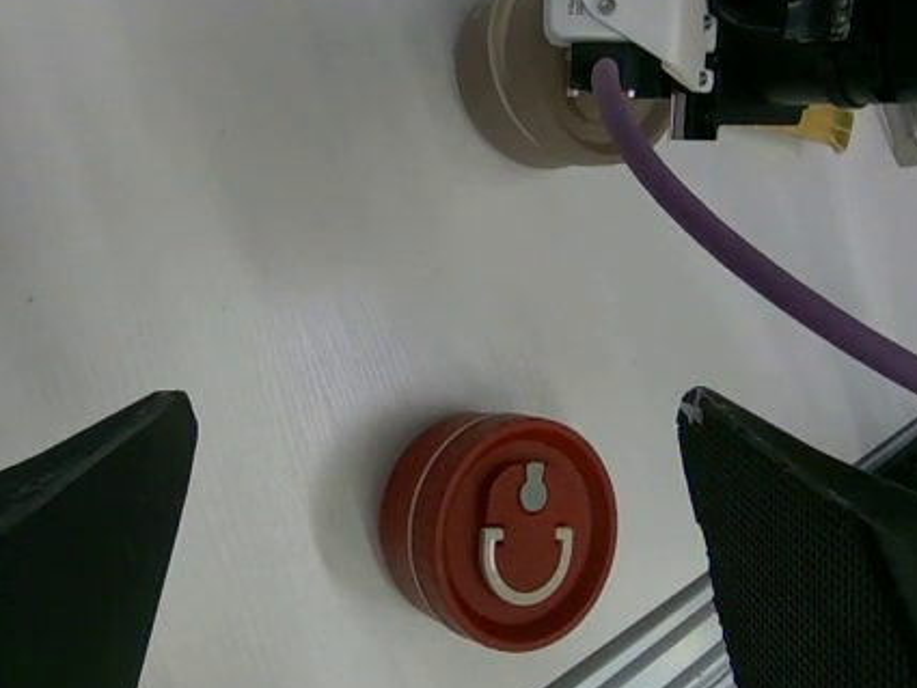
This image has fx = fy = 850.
You're trying to reach the red lid. Move left or right?
Right.
Along the approach vector, what's the offset from the TCP to the red lid?
105 millimetres.
